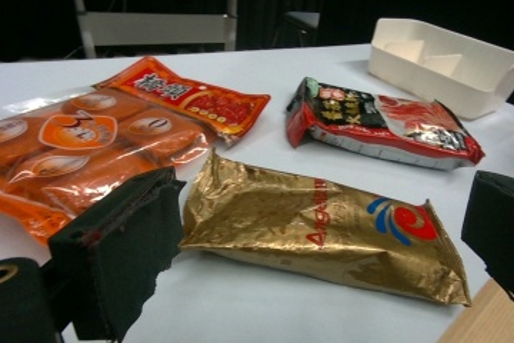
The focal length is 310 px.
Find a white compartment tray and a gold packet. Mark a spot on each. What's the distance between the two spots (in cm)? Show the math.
White compartment tray: at (451, 65), depth ≈ 55.2 cm
Gold packet: at (326, 230), depth ≈ 19.9 cm
Gap across the image ≈ 34.9 cm
Depth gap = 55.2 - 19.9 = 35.3 cm
Total distance = √(gap across the image² + depth gap²) = √(34.9² + 35.3²) = 49.6 cm
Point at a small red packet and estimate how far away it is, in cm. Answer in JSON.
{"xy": [197, 96], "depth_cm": 35.9}
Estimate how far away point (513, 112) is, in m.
0.547
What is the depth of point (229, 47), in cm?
189.3
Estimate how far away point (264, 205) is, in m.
0.214
